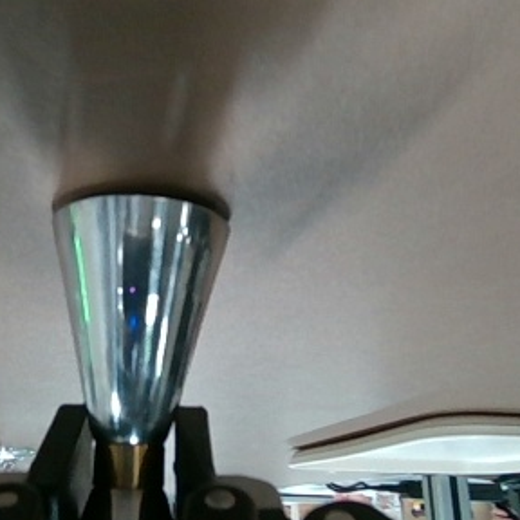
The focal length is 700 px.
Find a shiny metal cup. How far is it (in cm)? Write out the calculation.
Pixel: (138, 253)
Edge pixels: (141, 195), (141, 443)
Size in the image = 443 - 195 = 248 px
Real size ≈ 5.0 cm
Distance = focal length · real size / size in the image = 700 · 5.0 / 248 = 14.1 cm
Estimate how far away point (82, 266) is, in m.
0.147
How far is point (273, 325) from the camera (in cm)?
24.7
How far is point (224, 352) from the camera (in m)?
0.285
